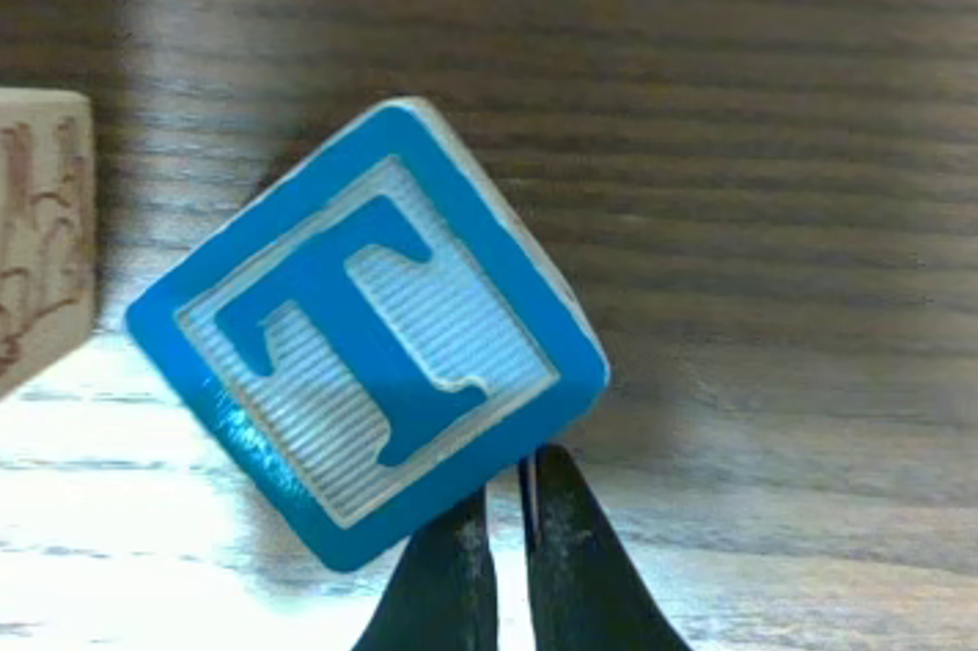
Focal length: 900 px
The real width of the block @ (x=366, y=336) is roughly 33 millimeters.
